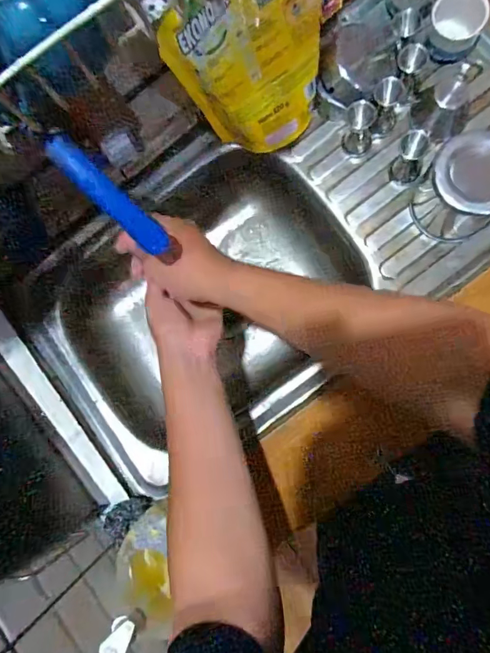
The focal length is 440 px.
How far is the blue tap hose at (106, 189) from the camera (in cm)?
33.6
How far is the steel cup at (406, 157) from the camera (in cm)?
55.1
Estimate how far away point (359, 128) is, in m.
0.55
